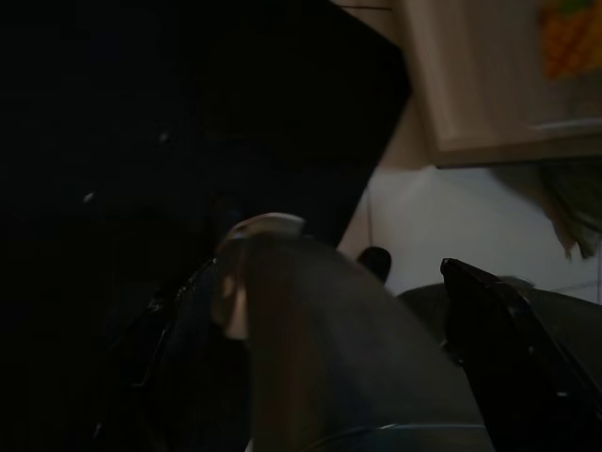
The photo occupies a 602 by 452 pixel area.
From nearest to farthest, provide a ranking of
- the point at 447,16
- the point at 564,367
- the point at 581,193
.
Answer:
1. the point at 564,367
2. the point at 447,16
3. the point at 581,193

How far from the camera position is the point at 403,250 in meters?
0.73

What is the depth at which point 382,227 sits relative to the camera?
71.6 cm

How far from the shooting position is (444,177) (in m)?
0.75

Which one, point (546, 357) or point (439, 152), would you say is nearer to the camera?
point (546, 357)

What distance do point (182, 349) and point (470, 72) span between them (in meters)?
0.59

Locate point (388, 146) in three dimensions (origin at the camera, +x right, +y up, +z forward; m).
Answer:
(0.150, 0.144, 0.699)

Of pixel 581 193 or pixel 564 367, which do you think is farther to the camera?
pixel 581 193

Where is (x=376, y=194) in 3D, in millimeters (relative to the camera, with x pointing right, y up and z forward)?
(131, 57, 708)

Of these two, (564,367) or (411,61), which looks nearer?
(564,367)

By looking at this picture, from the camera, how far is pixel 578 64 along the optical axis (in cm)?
36.2

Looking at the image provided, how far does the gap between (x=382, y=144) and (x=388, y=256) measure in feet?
0.67

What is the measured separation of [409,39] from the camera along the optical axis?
1.993 feet

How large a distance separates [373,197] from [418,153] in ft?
0.40

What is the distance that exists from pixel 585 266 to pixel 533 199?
8.70 inches

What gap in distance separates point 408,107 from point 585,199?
41.3cm

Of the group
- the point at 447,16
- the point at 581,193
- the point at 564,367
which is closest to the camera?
the point at 564,367

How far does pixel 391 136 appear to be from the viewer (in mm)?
700

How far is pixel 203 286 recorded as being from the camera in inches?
3.86

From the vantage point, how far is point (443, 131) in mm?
627

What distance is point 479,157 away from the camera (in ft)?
1.86

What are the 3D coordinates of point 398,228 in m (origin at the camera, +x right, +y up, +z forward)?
(0.175, -0.006, 0.727)

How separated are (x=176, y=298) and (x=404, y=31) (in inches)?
25.69
